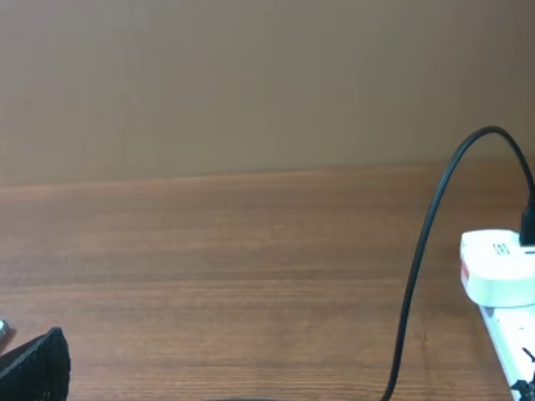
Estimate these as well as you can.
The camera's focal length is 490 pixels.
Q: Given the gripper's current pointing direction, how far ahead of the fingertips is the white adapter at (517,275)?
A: 0.196 meters in the pointing direction.
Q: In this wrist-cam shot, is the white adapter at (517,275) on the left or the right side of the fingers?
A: Right, judging by the image.
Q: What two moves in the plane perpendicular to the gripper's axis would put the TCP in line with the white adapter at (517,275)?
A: Move the gripper 0.143 meters to the right and 0.119 meters down.
